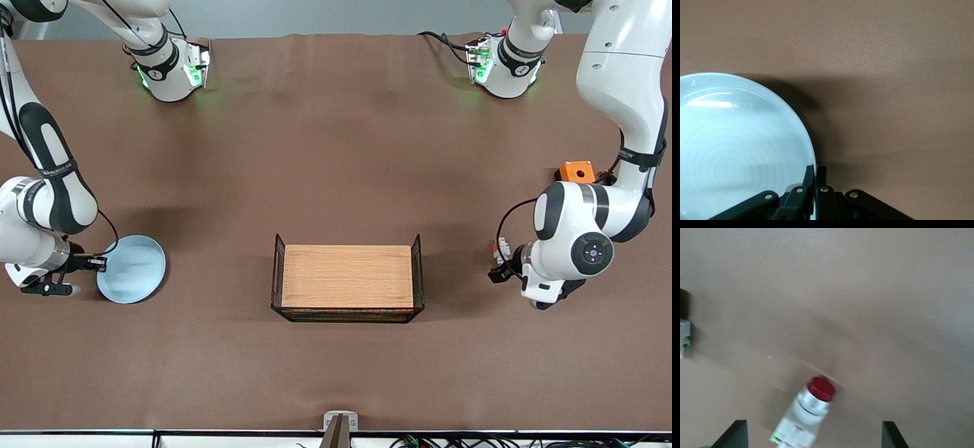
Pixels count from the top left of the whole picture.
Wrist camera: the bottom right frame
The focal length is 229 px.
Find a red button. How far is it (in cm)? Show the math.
Position in the image: (806, 415)
Edges: (786, 412), (818, 432)
Apparent span = √((818 - 786)² + (432 - 412)²) = 38 px
True span ≈ 3.2 cm
Depth = focal length × true span / apparent span = 229 × 3.2 / 38 = 19.3 cm
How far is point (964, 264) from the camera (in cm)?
16.4
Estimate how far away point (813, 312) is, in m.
0.190
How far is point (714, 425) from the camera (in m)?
0.244
